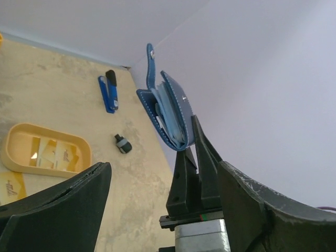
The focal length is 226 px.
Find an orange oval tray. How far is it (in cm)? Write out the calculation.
Pixel: (12, 138)
Opposite edges: (43, 175), (50, 129)
Size in the image = sqrt((50 - 43)^2 + (175 - 129)^2) = 47 px
True size: about 10.9 cm
Distance from the camera = focal length * true size / size in the image = 226 * 10.9 / 47 = 52.4 cm
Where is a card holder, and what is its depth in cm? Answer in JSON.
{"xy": [170, 112], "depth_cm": 21.2}
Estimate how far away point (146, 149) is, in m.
0.84
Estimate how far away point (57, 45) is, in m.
0.72
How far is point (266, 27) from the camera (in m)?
0.75
